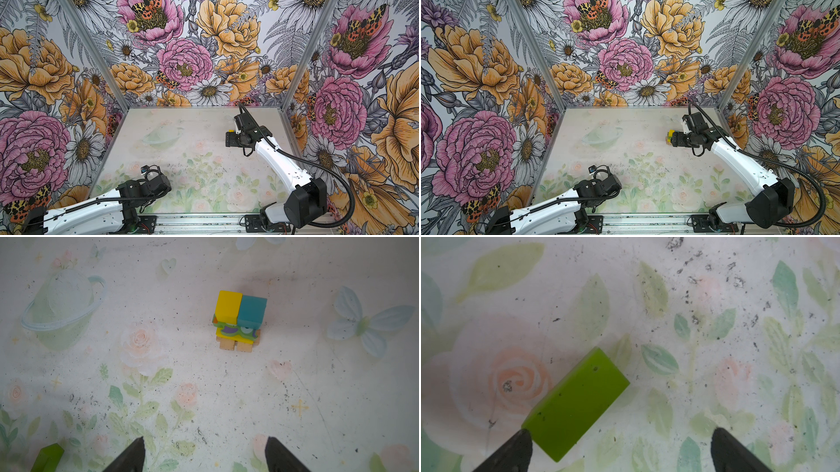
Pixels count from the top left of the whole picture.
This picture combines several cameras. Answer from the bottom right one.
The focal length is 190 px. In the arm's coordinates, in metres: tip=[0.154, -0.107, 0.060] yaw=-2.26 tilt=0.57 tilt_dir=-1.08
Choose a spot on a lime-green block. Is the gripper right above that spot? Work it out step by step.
Lime-green block: at (576, 404)
Going straight down, the gripper lands at: (604, 407)
Gap right in the picture ≈ -0.021 m
Gap up in the picture ≈ 0.013 m
Picture right, in the arm's axes = (cos(yaw), sin(yaw)) = (cos(-2.26), sin(-2.26)) = (-0.636, -0.772)
Picture up, in the arm's axes = (-sin(yaw), cos(yaw)) = (0.772, -0.636)
Move = gap right * picture right + gap up * picture up = -0.021 * (-0.636, -0.772) + 0.013 * (0.772, -0.636) = (0.023, 0.008) m
Goal = tip + move = (0.154, -0.107) + (0.023, 0.008) = (0.177, -0.099) m
Length of the move = sqrt(0.023^2 + 0.008^2) = 0.024 m
Lined up (within 0.02 m)? 0.024 >= 0.02, so no
